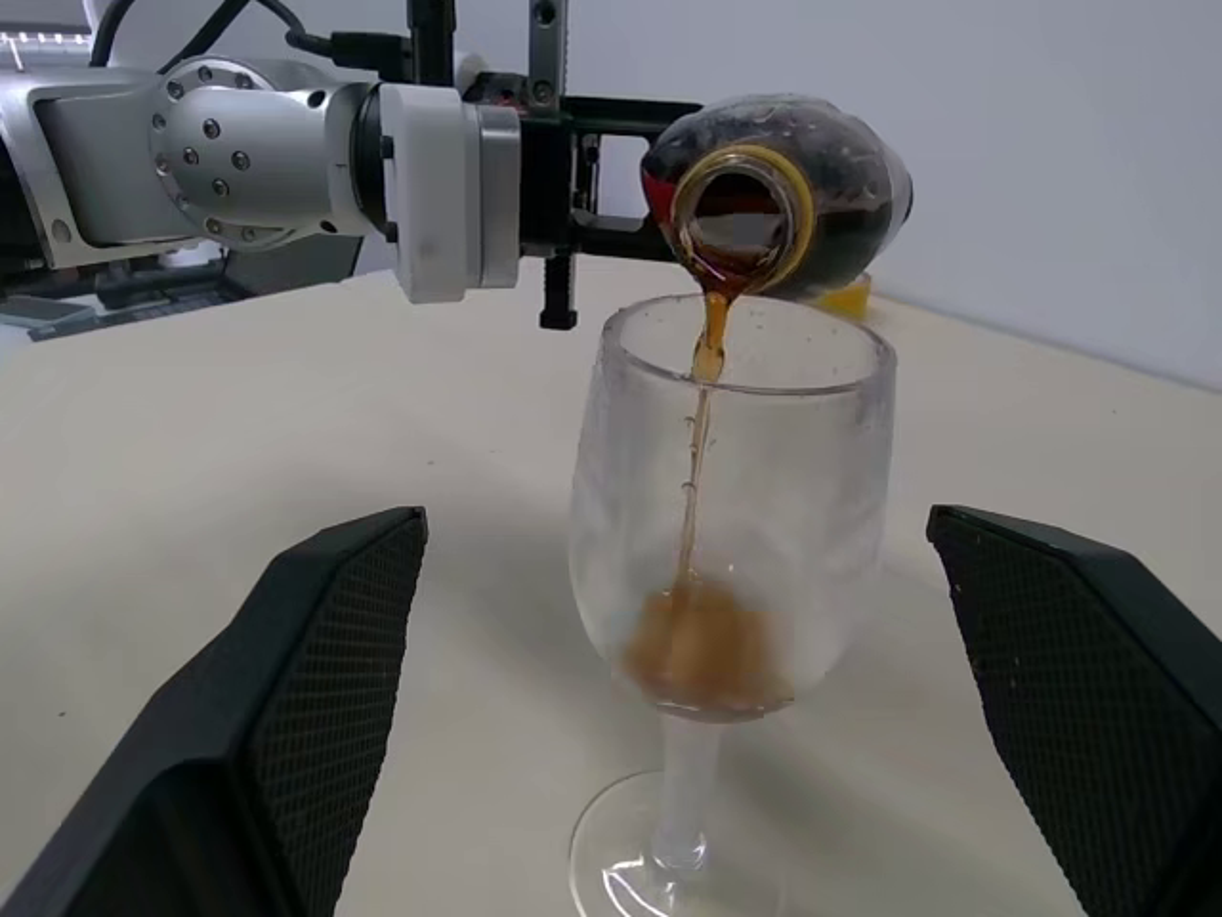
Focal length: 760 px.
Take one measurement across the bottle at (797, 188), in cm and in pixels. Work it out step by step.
Physical size ≈ 5.9 cm
Opposite edges: (663, 234), (896, 156)
Size in pixels = √((896 − 663)² + (234 − 156)²) = 246 px
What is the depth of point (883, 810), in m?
0.26
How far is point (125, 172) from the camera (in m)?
0.24
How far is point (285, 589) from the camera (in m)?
0.07
